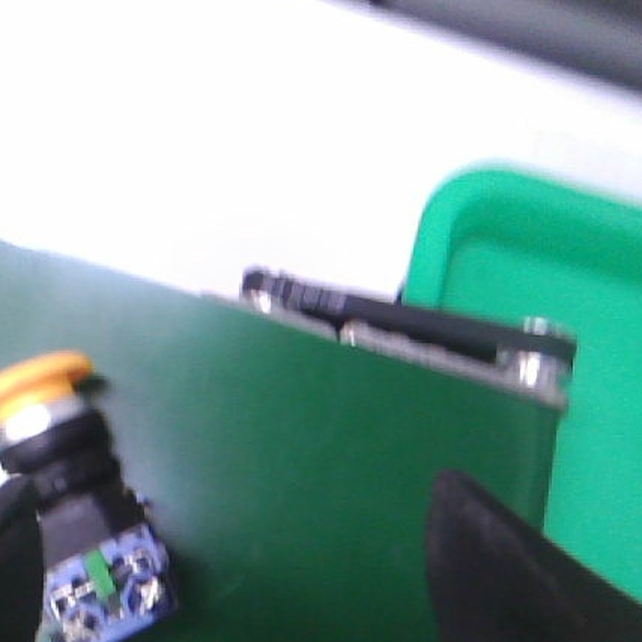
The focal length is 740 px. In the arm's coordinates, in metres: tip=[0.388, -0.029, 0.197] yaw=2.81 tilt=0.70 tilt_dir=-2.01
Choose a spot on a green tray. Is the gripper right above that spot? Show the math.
Green tray: pixel (514, 247)
Where the gripper would land: (218, 559)
Offset right in the picture ≈ 0.137 m
Offset up in the picture ≈ 0.135 m
Picture right, in the arm's axes = (cos(yaw), sin(yaw)) = (cos(2.81), sin(2.81)) = (-0.946, 0.326)
Picture up, in the arm's axes = (-sin(yaw), cos(yaw)) = (-0.326, -0.946)
Move = offset right × picture right + offset up × picture up = 0.137 × (-0.946, 0.326) + 0.135 × (-0.326, -0.946) = (-0.174, -0.083) m
Goal = tip + move = (0.388, -0.029) + (-0.174, -0.083) = (0.214, -0.112) m
Distance to move = √((-0.174)² + (-0.083)²) = 0.193 m
Lined up (within 0.02 m)? 0.193 ≥ 0.02, so no
